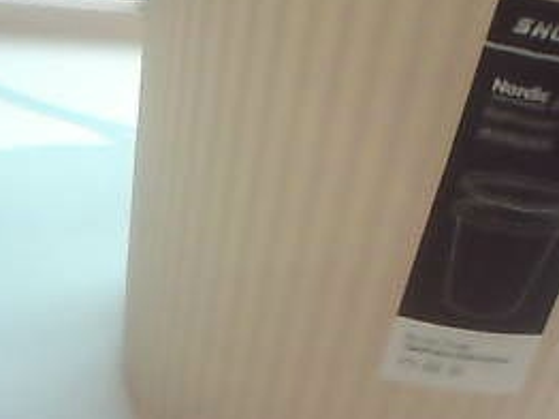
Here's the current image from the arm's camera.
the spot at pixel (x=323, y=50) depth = 9.8 in.
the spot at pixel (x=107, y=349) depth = 15.5 in.
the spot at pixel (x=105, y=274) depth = 17.2 in.
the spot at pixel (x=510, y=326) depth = 10.8 in.
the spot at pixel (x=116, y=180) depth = 20.2 in.
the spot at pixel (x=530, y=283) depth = 10.5 in.
